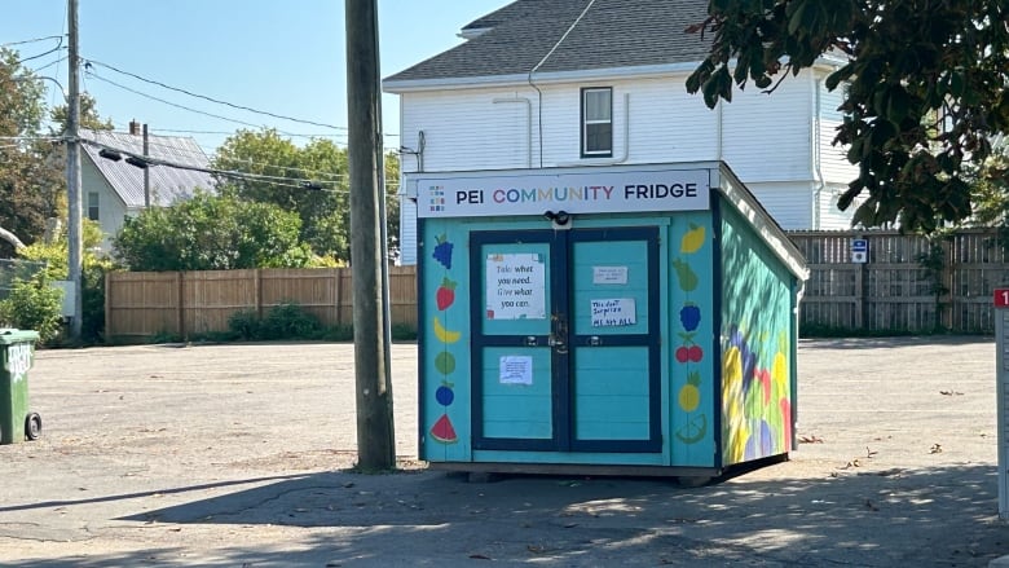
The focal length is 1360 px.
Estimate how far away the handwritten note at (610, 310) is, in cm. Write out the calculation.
Endpoints: (590, 313), (636, 311)
Actual span ≈ 35.8 cm
Span in pixels = √((636 − 590)² + (313 − 311)²) = 46 px
Distance = focal length × actual span / span in pixels = 1360 × 35.8 / 46 = 1058.4 cm
